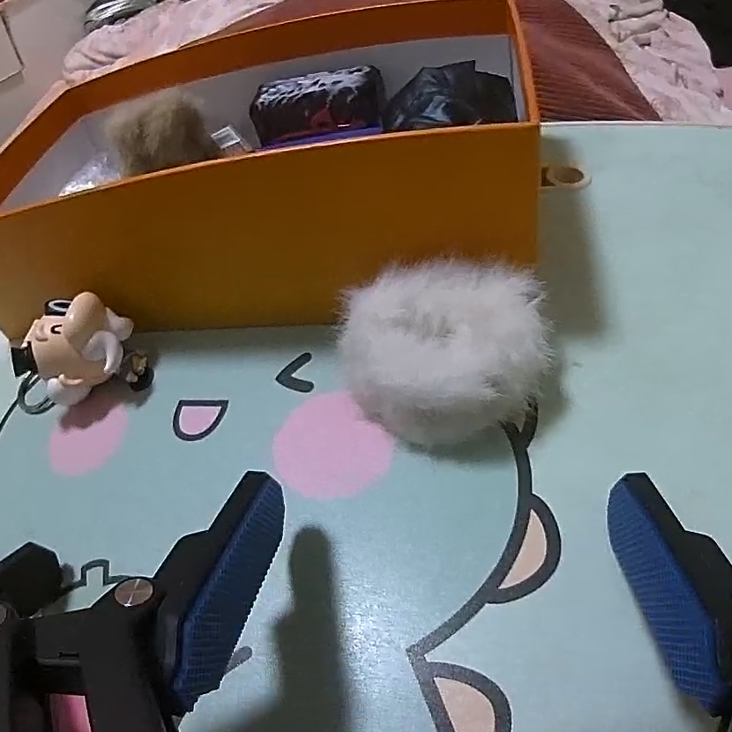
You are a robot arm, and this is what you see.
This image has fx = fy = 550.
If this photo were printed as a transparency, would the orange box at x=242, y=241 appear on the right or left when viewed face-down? right
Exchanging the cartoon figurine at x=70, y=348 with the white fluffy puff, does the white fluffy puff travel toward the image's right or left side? left
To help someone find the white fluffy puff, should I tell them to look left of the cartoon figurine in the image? no
